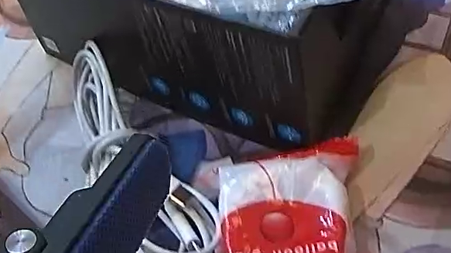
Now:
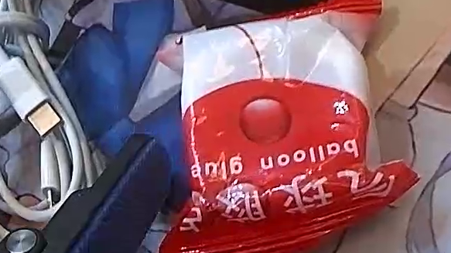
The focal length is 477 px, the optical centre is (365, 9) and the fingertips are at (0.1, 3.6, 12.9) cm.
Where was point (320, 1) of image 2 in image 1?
[315, 144]
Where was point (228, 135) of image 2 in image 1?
[251, 236]
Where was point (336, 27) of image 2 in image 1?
[325, 165]
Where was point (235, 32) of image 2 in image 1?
[256, 167]
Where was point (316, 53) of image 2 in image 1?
[312, 183]
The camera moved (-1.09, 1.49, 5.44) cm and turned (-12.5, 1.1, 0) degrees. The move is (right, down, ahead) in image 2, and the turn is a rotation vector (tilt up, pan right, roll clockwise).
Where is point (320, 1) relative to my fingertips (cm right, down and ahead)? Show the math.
Match in image 1: (315, 144)
Lens distortion: too large to triangulate
Depth ≈ 13.5 cm
Right of the camera = (x − centre x) × depth / focal length = (320 − 365) × 13.5 / 477 = -1.3 cm
Down from the camera = (y − centre y) × depth / focal length = (1 − 9) × 13.5 / 477 = -0.2 cm
Offset = (right, down, depth) − fingertips = (-1.3, -0.2, 13.5) − (0.1, 3.6, 12.9) = (-1.4, -3.8, 0.6) cm
Would closing now pinch that exact spot? no
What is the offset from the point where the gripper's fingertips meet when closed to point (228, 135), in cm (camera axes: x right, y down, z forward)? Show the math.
Match in image 1: (251, 236)
Lens distortion: too large to triangulate
Depth ≈ 9.9 cm
Right of the camera ≈ -3.0 cm
Down from the camera ≈ 2.8 cm
Offset = (right, down, depth) − fingertips = (-3.0, 2.8, 9.9) − (0.1, 3.6, 12.9) = (-3.1, -0.8, -3.0) cm
Would closing now pinch that exact spot? maybe
